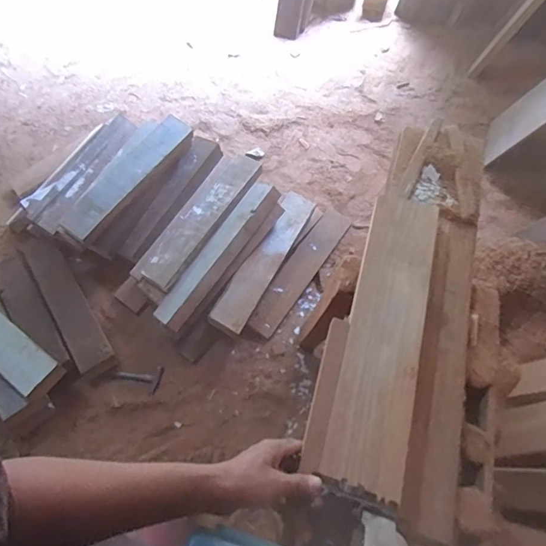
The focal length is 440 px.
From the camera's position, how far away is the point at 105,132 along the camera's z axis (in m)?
1.562

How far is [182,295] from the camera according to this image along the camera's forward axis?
130.0 cm

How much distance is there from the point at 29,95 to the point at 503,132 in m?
1.971

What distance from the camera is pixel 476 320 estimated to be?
738 millimetres

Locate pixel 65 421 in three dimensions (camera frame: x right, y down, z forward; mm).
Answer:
(-615, 437, 1287)

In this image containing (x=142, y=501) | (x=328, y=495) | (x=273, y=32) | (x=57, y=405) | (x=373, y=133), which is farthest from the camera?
(x=273, y=32)

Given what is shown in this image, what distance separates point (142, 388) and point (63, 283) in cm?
44.7

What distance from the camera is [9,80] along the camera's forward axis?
1.915 metres

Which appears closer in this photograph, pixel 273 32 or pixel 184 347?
pixel 184 347

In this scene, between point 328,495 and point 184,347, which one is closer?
point 328,495

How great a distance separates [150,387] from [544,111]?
1.524 meters

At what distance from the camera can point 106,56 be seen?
1947mm

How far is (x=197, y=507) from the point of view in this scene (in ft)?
1.574

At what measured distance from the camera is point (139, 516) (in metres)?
0.451

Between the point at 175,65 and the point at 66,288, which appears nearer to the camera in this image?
the point at 66,288

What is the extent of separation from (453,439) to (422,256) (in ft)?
0.859

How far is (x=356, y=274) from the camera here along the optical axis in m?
0.762

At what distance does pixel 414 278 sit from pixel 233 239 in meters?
0.718

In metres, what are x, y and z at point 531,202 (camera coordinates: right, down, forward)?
(0.958, -0.267, 1.718)

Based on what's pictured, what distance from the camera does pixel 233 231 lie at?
1331 millimetres

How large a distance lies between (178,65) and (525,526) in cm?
196.5

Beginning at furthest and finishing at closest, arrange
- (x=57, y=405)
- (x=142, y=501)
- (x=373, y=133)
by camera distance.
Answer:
(x=373, y=133), (x=57, y=405), (x=142, y=501)

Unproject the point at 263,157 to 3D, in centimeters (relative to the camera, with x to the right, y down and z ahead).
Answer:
(-3.7, -45.3, 169.2)
